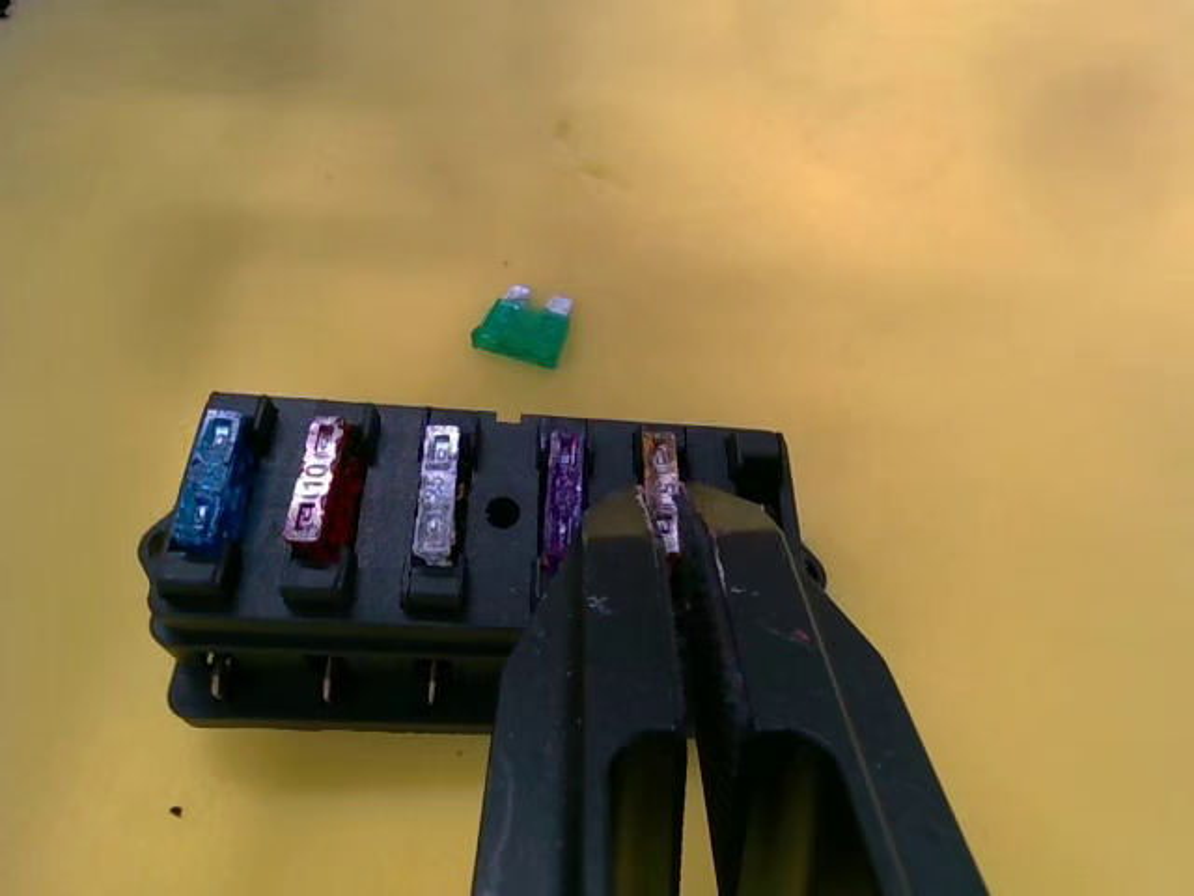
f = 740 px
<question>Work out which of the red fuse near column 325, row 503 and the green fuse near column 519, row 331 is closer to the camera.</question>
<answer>red fuse</answer>
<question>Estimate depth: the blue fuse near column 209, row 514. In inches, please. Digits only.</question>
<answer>3.9</answer>
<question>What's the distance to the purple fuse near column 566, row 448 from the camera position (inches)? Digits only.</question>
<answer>4.6</answer>
